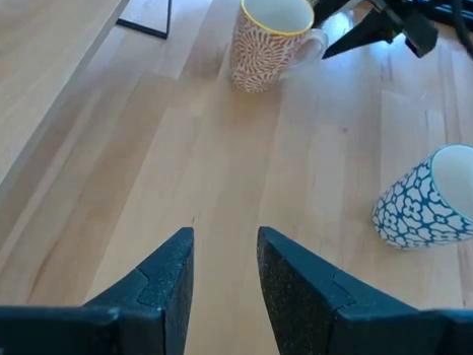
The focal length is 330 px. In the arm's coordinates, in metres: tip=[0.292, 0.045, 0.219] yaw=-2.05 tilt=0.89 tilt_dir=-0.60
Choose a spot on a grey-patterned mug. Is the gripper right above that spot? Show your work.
Grey-patterned mug: pixel (449, 204)
Where the gripper would land: (170, 326)
Offset right in the picture ≈ 0.227 m
Offset up in the picture ≈ 0.085 m
Picture right, in the arm's axes = (cos(yaw), sin(yaw)) = (cos(-2.05), sin(-2.05)) = (-0.461, -0.887)
Picture up, in the arm's axes = (-sin(yaw), cos(yaw)) = (0.887, -0.461)
Move = offset right × picture right + offset up × picture up = 0.227 × (-0.461, -0.887) + 0.085 × (0.887, -0.461) = (-0.029, -0.241) m
New position = tip + move = (0.292, 0.045) + (-0.029, -0.241) = (0.263, -0.196) m
Length of the move = √((-0.029)² + (-0.241)²) = 0.243 m
Lined up (within 0.02 m)? 0.243 ≥ 0.02, so no
